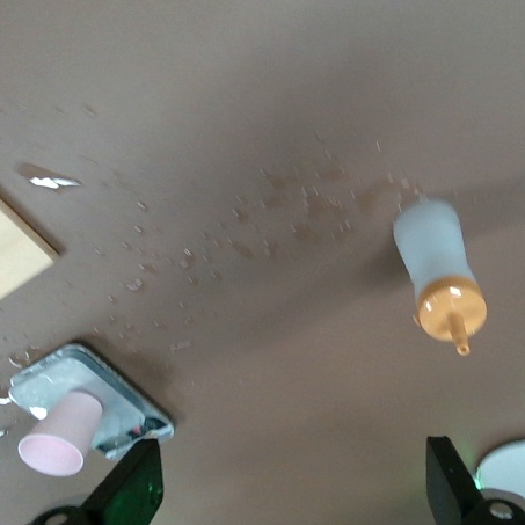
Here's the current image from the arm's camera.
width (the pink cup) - 0.068 meters
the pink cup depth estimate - 0.545 meters
